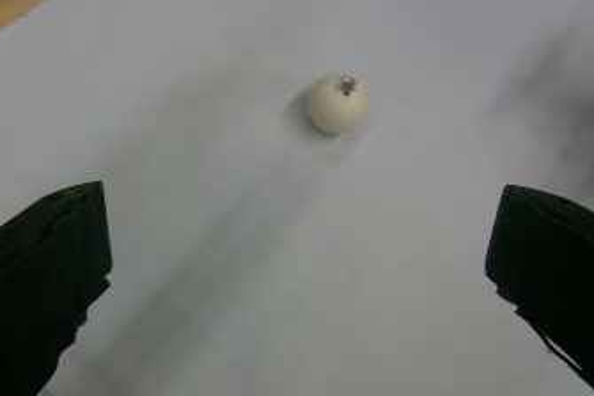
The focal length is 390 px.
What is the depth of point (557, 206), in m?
0.074
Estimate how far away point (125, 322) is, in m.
0.222
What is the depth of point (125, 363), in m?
0.215
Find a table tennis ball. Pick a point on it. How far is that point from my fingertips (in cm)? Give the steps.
Where the fingertips would meet: pixel (297, 205), depth ≈ 11.2 cm
Table tennis ball: pixel (336, 100), depth ≈ 24.5 cm
Forward = object depth - fingertip depth = 24.5 - 11.2 = 13.3 cm
Right of the fingertips ≈ 3.7 cm
Down from the fingertips ≈ -5.9 cm
Straight-line distance = √(forward² + right² + down²) = √(13.3² + 3.7² + (-5.9)²) = 15.0 cm
